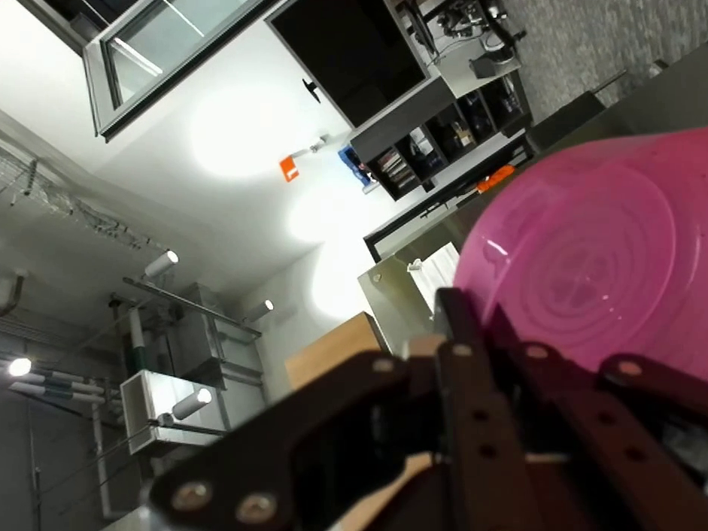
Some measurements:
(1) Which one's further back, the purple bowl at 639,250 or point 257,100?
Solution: Point 257,100.
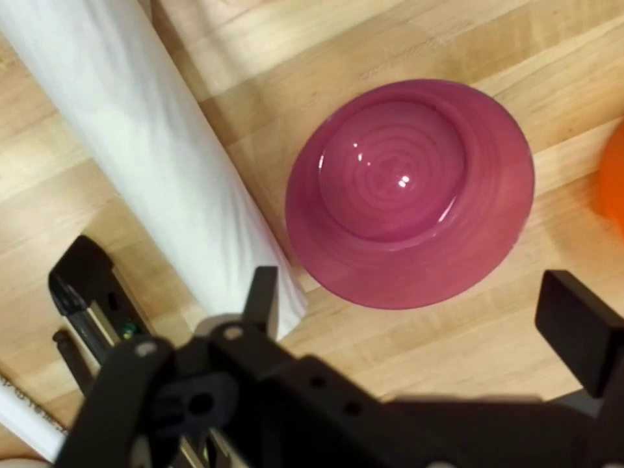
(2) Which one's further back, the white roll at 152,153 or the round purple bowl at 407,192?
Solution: The round purple bowl.
